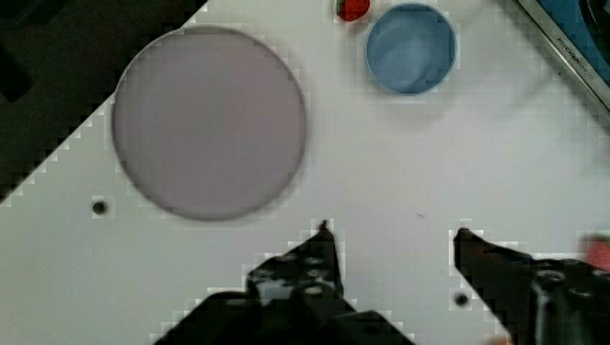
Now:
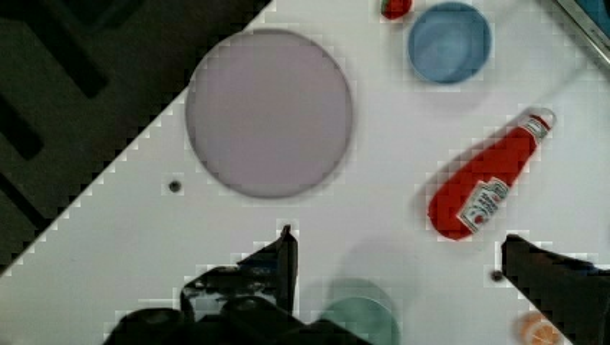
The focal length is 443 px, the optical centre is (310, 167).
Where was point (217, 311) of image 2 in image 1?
on the gripper
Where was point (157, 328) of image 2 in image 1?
on the gripper
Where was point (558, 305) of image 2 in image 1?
on the gripper
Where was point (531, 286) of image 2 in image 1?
on the gripper
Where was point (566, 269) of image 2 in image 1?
on the gripper
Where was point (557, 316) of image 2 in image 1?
on the gripper
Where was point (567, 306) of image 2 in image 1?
on the gripper
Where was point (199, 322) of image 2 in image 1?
on the gripper
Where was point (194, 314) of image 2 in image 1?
on the gripper
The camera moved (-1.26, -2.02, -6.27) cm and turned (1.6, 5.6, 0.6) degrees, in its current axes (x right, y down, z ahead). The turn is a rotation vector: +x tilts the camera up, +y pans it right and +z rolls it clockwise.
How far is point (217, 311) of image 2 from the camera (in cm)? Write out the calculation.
In image 1: it moves with the camera, so can't triangulate
Estimated depth ≈ 10.6 cm
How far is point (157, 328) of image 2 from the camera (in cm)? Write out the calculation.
In image 1: it moves with the camera, so can't triangulate
Estimated depth ≈ 9.3 cm
